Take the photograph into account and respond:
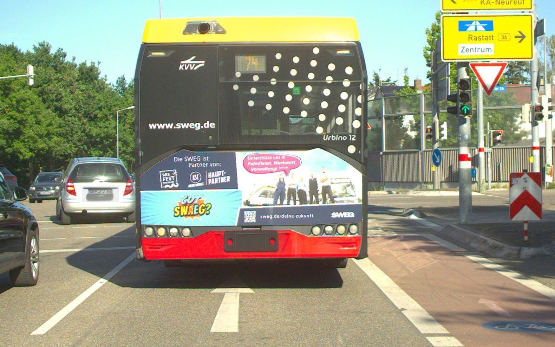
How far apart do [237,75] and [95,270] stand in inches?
187

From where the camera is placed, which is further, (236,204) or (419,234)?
(419,234)

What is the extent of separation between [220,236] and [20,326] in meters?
2.62

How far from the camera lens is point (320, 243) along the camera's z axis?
41.9 ft

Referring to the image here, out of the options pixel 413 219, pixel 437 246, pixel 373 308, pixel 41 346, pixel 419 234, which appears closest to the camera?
pixel 41 346

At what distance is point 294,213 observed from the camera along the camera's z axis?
12.7 metres

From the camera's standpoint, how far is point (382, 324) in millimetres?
10951

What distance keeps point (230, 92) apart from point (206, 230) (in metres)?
1.48

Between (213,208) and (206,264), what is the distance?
971mm

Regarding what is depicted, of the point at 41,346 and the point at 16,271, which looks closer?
the point at 41,346

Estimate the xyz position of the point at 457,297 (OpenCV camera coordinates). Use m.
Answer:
(1.97, 1.34, 13.16)

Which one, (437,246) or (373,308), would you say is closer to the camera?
(373,308)

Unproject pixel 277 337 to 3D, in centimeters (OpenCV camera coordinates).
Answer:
(0, 137, 1016)

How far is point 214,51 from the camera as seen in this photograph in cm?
1274

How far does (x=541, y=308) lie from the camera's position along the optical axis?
12.2 metres

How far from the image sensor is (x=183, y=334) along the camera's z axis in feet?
34.4

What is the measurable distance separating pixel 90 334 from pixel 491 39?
17.4 meters

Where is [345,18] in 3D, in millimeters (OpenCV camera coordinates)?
(726, -1643, 12868)

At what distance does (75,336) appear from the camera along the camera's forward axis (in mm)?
10199

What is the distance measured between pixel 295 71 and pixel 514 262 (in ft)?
19.9

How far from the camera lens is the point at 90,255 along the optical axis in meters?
18.9

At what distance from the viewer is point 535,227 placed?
1893 centimetres

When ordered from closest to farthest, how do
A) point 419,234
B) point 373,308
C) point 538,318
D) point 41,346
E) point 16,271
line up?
1. point 41,346
2. point 538,318
3. point 373,308
4. point 16,271
5. point 419,234
